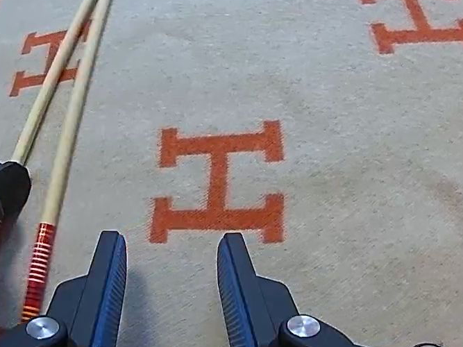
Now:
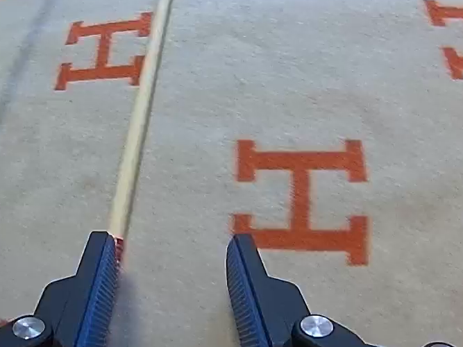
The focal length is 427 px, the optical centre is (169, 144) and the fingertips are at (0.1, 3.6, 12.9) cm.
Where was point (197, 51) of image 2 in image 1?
[131, 50]
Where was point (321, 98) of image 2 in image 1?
[243, 83]
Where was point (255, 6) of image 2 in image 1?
[186, 3]
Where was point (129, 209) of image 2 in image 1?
[61, 198]
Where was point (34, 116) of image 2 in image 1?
out of view
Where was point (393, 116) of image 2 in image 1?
[313, 95]
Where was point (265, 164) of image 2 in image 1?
[186, 149]
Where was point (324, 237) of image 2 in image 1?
[239, 216]
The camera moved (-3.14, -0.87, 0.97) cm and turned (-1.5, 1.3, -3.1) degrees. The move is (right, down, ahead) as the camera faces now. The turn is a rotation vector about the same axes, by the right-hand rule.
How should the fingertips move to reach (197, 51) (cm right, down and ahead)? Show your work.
Match in image 1: (131, 50)
Lens distortion: small
Without the rotation = (131, 50) rotated by (1.5, -1.3, 3.1) degrees = (126, 36)
Parallax in x = 126 - 197 = -71 px
Pixels from centre = 126 - 169 = -43 px
Depth = (focal length * move right - pixels from centre * move ahead) / parallax = (427 * (-3.14) - (-43) * 0.97) / (-71) = (-1340.78 - (-41.71)) / (-71) = -1299.07 / (-71) = 18.3 cm
Right of the camera = (x - centre x) * depth / focal length = (197 - 169) * 18.3 / 427 = 1.2 cm
Down from the camera = (y - centre y) * depth / focal length = (51 - 144) * 18.3 / 427 = -4.0 cm
From the fingertips = (right, down, depth) - fingertips = (1.2, -4.0, 18.3) - (0.1, 3.6, 12.9) = (1.1, -7.6, 5.4) cm
Would the fingertips close on that exact spot? no
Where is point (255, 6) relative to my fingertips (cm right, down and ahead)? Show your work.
Match in image 1: (186, 3)
Lens distortion: small
Without the rotation = (186, 3) rotated by (1.5, -1.3, 3.1) degrees = (184, -9)
Parallax in x = 184 - 255 = -71 px
Pixels from centre = 184 - 169 = 15 px
Depth = (focal length * move right - pixels from centre * move ahead) / parallax = (427 * (-3.14) - 15 * 0.97) / (-71) = (-1340.78 - 14.55) / (-71) = -1355.33 / (-71) = 19.1 cm
Right of the camera ~ 4.0 cm
Down from the camera ~ -6.5 cm
From the fingertips = (right, down, depth) - fingertips = (4.0, -6.5, 19.1) - (0.1, 3.6, 12.9) = (3.9, -10.1, 6.2) cm
Would the fingertips close on that exact spot? no
